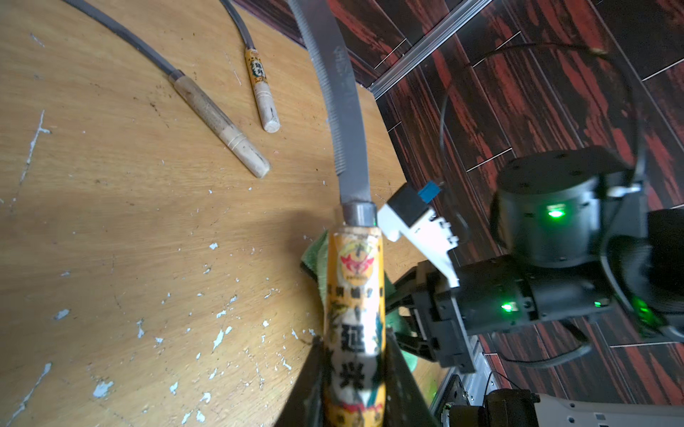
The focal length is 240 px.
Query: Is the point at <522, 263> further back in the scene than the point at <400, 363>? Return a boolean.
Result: true
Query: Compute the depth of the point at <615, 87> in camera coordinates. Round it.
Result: 47 centimetres
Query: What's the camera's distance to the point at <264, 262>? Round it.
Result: 28 centimetres
